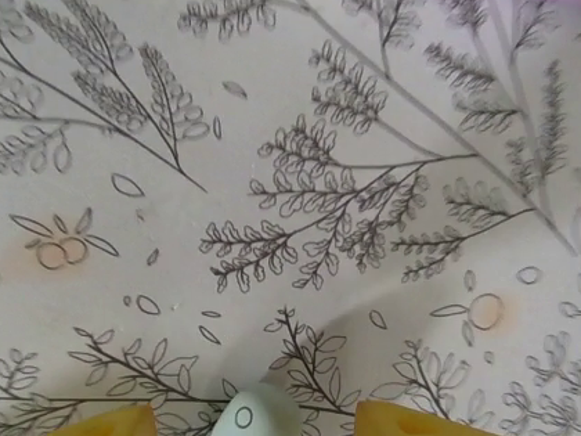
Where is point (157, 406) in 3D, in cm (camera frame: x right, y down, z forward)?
(-2.7, 3.8, 10.8)

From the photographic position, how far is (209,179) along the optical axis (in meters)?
0.104

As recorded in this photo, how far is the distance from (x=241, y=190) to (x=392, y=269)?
38 mm

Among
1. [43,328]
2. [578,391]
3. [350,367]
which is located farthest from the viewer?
[578,391]

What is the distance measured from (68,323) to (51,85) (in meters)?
0.044

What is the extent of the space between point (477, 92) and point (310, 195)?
1.71 inches

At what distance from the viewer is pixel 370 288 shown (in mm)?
119

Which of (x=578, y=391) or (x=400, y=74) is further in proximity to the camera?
(x=578, y=391)

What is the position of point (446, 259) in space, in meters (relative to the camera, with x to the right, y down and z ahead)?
(0.035, 0.009, 0.124)

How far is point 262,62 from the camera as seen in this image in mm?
103

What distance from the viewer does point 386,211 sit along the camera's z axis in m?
0.117

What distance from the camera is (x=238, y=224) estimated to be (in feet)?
0.351

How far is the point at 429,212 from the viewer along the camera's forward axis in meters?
0.121

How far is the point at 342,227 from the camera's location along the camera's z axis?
4.50 inches

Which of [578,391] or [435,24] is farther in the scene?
[578,391]

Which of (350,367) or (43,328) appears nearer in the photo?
(43,328)

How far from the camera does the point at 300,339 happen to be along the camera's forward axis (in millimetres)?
116

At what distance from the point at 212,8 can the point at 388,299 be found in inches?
2.77

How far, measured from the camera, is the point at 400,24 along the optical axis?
11.1 centimetres

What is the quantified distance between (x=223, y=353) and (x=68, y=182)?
0.046 m

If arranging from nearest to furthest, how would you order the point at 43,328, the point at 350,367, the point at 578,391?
the point at 43,328
the point at 350,367
the point at 578,391

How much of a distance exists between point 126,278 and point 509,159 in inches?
3.44

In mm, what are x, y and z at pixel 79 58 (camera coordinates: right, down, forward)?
(-37, -28, 93)
